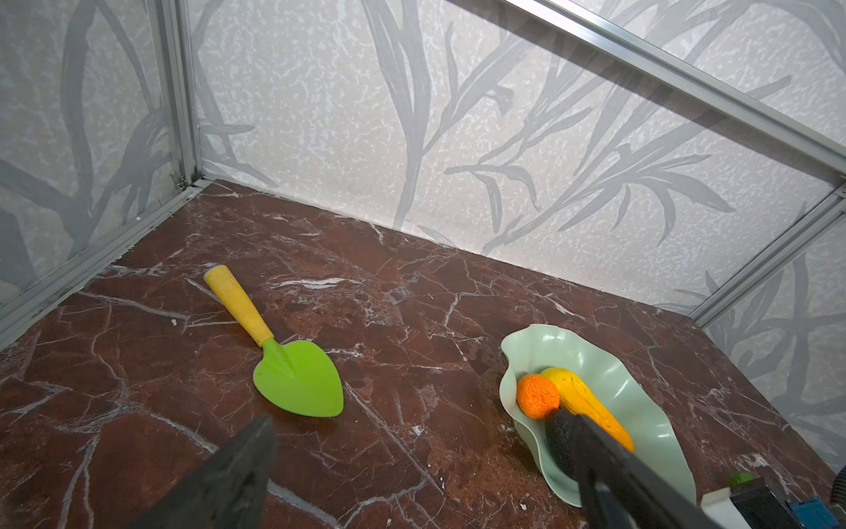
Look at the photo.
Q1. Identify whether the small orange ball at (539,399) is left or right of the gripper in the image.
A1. Right

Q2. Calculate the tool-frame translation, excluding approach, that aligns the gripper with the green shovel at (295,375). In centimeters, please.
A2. Left by 13.0cm / down by 15.2cm

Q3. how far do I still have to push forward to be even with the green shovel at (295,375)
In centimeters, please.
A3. 17.1cm

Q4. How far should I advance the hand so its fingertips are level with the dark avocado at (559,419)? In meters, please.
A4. 0.159m

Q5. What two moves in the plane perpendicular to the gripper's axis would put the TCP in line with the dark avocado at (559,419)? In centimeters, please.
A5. Right by 15.6cm / down by 20.6cm

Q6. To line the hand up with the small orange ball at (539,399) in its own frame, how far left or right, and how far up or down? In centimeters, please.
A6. Right by 14.3cm / down by 20.7cm

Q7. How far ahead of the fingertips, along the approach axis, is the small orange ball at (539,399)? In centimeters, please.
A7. 18.5cm

